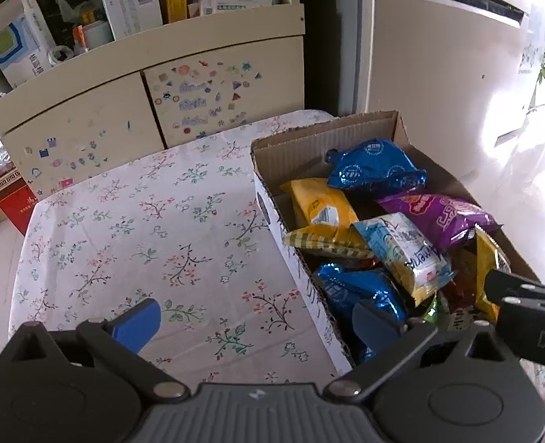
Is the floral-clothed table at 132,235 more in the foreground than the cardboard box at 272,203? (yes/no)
No
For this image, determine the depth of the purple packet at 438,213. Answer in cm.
23.5 cm from the camera.
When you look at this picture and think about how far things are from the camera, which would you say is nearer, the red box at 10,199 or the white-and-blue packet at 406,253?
the white-and-blue packet
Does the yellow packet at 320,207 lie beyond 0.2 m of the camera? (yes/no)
Yes
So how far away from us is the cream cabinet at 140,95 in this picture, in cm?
That's 39.5 cm.
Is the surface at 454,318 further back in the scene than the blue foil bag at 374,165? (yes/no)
No
